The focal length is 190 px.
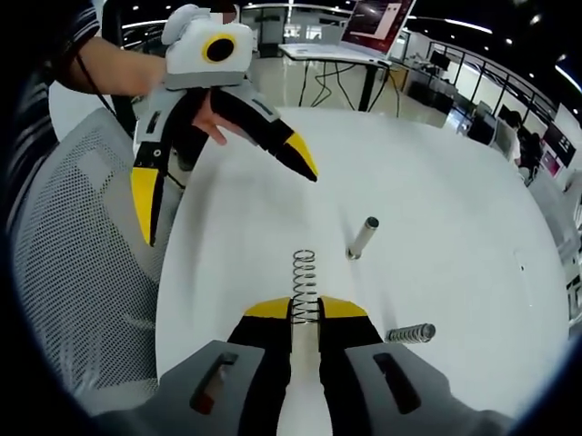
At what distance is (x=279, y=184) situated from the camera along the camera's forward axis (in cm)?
24.7

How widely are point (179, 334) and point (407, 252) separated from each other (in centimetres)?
25.3

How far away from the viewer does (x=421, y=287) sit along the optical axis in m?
0.17

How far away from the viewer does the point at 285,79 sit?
2.76m

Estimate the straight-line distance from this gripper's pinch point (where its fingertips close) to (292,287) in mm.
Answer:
42

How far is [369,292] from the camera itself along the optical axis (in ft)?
0.54

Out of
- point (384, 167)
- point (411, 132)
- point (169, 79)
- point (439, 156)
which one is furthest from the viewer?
point (411, 132)

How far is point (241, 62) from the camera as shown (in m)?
0.12

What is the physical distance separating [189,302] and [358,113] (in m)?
0.51

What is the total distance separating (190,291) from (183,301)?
0.01m

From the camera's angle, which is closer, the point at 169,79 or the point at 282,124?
the point at 169,79

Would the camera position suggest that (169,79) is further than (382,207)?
No

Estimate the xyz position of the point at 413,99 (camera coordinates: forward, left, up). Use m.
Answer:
(3.493, -2.830, 2.837)

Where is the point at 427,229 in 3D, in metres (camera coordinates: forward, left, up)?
(0.215, -0.173, -0.020)

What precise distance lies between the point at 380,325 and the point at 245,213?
18.5 cm

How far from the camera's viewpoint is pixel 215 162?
0.27 meters

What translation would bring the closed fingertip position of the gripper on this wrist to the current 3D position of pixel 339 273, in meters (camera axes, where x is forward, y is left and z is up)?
(0.051, -0.036, 0.004)

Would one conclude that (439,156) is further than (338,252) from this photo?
Yes

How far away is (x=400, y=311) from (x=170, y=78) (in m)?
0.29

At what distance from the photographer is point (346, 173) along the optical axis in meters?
0.27

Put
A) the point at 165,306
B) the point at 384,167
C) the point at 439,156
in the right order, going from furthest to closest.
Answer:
the point at 439,156 > the point at 384,167 > the point at 165,306

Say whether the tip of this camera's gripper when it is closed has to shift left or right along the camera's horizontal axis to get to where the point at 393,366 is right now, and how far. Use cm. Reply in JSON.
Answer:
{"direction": "right", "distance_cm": 2.6}

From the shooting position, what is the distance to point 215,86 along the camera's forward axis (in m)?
0.14

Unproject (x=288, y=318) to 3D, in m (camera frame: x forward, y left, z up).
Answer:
(0.082, 0.005, -0.050)

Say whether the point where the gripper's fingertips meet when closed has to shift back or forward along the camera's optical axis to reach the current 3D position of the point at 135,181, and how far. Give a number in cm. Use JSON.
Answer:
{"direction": "back", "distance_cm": 3.6}

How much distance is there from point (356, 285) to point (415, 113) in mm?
4005

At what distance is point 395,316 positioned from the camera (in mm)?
148
